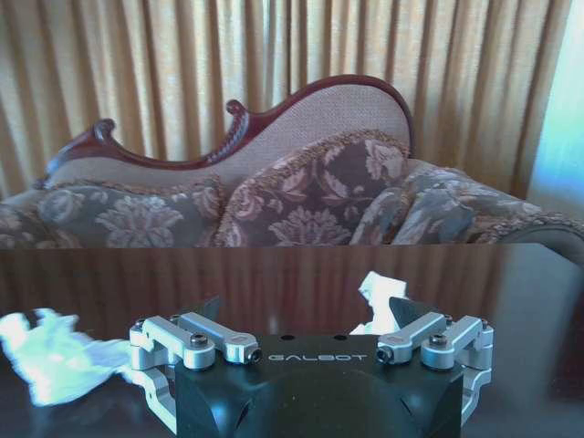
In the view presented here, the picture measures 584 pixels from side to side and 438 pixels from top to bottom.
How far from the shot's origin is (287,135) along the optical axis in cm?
154.0

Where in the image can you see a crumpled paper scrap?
[382, 294]

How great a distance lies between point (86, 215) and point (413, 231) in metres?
1.162

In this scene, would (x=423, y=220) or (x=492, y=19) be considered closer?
(x=423, y=220)

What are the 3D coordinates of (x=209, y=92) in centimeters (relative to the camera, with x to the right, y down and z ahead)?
(-44.6, -72.5, 201.0)

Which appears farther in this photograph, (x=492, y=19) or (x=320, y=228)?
(x=492, y=19)

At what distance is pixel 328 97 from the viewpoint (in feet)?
5.027

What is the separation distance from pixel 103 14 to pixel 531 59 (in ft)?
7.845

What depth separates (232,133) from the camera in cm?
158.7

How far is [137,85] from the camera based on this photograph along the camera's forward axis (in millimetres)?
1977

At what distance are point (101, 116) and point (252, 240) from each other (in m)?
1.345

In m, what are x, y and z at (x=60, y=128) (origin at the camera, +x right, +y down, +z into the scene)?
(-1.318, -0.537, 2.047)

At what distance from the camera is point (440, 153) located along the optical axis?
2222 millimetres

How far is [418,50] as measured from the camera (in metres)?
2.018

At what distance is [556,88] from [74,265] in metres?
2.128

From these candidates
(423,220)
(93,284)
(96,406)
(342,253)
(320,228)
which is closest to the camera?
(96,406)

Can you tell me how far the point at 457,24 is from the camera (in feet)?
6.577

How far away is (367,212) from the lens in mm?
1289
